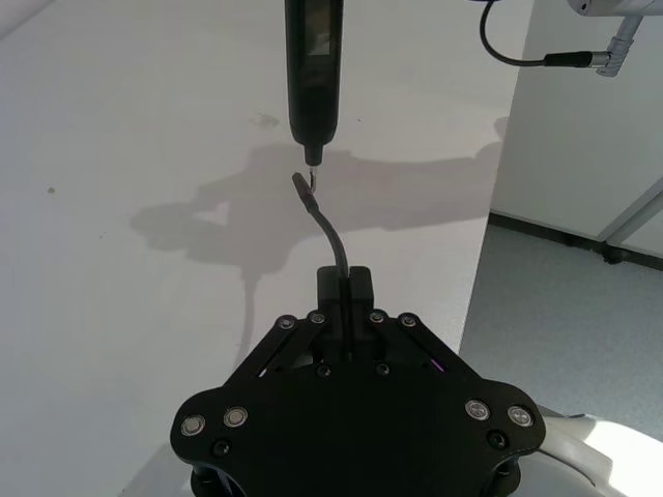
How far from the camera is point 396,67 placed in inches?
18.91

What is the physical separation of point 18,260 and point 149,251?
0.108 m

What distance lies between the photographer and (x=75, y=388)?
28.4 centimetres

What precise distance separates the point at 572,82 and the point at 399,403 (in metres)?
1.168

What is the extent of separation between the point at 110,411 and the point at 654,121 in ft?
4.245

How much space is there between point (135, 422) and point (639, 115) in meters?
1.263

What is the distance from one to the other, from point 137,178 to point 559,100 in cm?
108.6

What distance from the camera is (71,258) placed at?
0.334m

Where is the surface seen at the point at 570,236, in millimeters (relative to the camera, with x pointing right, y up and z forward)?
(910, 52, 1536)

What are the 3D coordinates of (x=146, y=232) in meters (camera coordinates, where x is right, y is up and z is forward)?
(-0.157, 0.015, 0.347)

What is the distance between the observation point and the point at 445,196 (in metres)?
0.385

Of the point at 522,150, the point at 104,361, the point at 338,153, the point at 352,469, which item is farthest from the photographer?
the point at 522,150

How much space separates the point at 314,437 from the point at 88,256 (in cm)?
30.9

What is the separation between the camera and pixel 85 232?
0.345 metres

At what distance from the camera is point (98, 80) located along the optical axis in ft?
1.447

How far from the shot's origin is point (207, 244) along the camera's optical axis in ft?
1.129

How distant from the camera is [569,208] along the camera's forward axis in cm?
134.4

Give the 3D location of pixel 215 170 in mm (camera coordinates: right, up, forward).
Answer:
(-108, 76, 384)

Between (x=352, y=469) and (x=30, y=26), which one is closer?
(x=352, y=469)

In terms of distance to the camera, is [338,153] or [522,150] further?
[522,150]

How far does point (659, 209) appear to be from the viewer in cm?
122.0

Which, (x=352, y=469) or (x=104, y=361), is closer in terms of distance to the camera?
(x=352, y=469)

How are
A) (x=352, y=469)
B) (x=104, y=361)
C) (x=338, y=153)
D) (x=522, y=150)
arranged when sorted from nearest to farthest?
(x=352, y=469) → (x=104, y=361) → (x=338, y=153) → (x=522, y=150)
